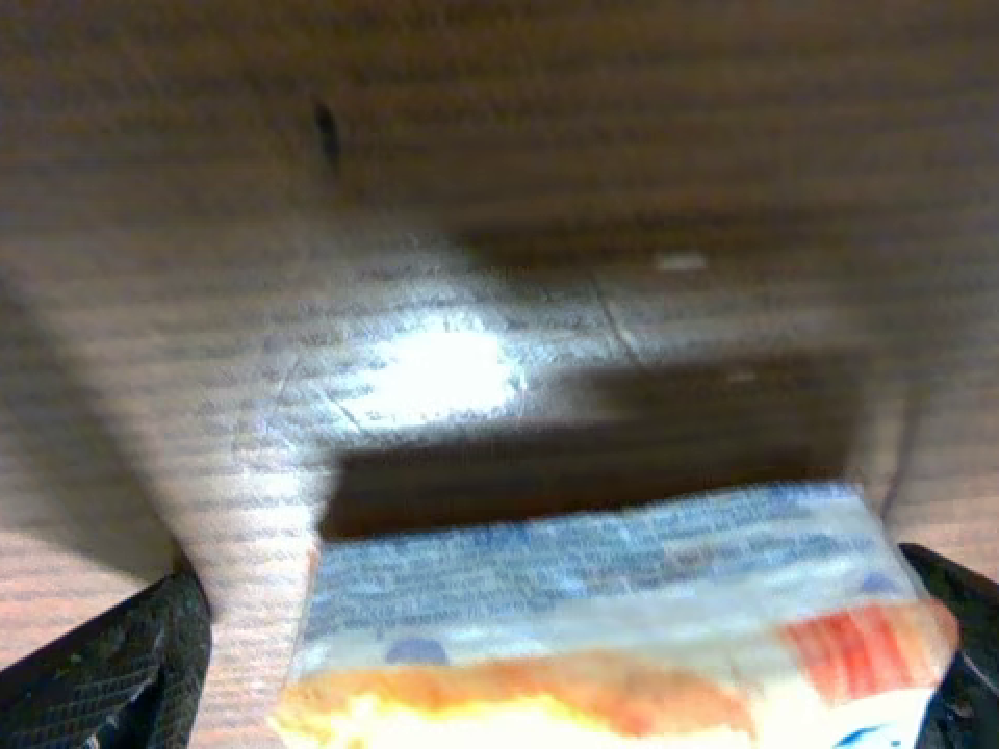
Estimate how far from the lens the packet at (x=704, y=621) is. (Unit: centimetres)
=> 7.7
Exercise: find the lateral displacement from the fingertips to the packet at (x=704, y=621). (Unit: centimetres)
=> right: 2.1
